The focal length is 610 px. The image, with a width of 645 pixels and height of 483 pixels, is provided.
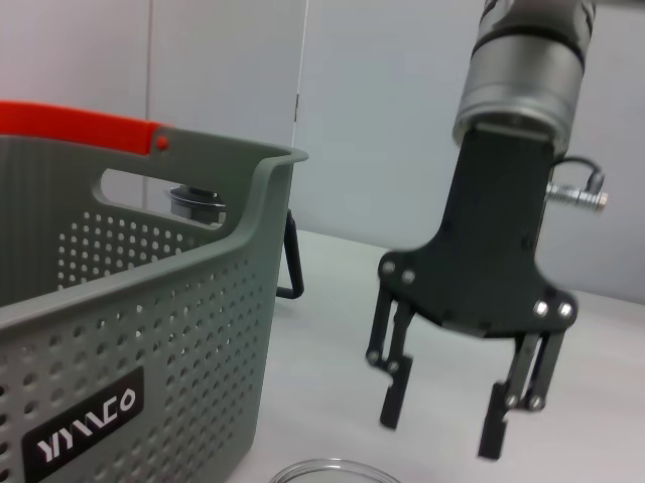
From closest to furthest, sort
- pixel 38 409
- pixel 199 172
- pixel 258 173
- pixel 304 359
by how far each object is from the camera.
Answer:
pixel 38 409 → pixel 258 173 → pixel 199 172 → pixel 304 359

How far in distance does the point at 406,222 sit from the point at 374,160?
105mm

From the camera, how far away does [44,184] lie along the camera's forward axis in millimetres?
451

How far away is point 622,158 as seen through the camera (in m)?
0.786

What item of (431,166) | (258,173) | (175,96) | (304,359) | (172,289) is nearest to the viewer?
(172,289)

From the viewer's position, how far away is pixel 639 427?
48.1cm

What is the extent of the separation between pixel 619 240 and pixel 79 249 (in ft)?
2.196

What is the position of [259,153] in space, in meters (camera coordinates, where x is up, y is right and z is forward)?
(0.057, -0.035, 0.380)

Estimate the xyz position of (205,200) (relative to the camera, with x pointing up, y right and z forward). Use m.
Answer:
(0.041, -0.102, 0.567)

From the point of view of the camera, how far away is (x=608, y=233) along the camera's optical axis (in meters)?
0.811

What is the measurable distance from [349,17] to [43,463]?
2.619ft

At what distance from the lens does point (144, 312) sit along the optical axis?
24.3 cm

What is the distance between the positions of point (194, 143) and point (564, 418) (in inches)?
13.72

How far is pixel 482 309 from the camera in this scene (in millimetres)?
277

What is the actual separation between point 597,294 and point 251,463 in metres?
0.618

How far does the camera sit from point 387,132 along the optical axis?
0.898m

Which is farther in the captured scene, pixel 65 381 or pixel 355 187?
pixel 355 187

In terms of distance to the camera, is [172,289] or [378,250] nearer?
[172,289]

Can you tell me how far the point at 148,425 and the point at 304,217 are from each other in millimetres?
732

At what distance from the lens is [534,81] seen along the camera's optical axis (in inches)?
10.97

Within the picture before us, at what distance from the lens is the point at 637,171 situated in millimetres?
783

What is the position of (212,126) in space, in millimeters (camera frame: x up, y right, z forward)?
(141, -123, 727)

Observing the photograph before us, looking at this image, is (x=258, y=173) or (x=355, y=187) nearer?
(x=258, y=173)
